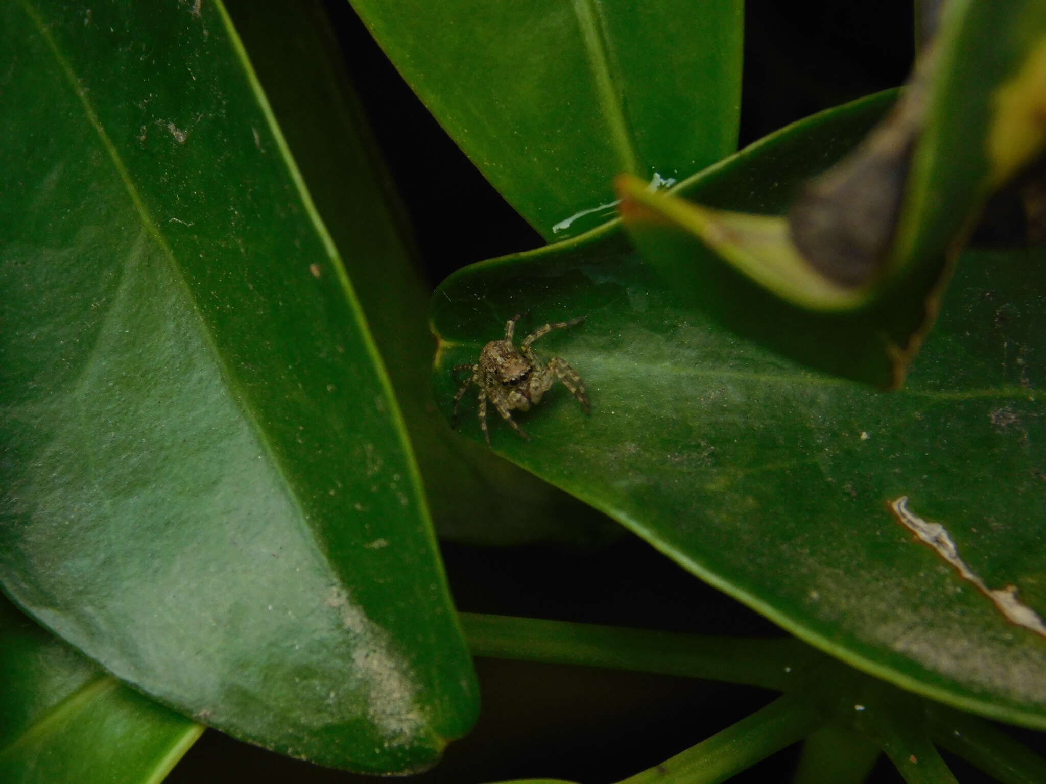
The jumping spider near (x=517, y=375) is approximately 0.011 m in width.
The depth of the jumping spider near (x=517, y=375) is 0.119 m.
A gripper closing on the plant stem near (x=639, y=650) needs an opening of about 0.003 m.
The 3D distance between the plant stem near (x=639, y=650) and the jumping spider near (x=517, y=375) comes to 0.029 m.
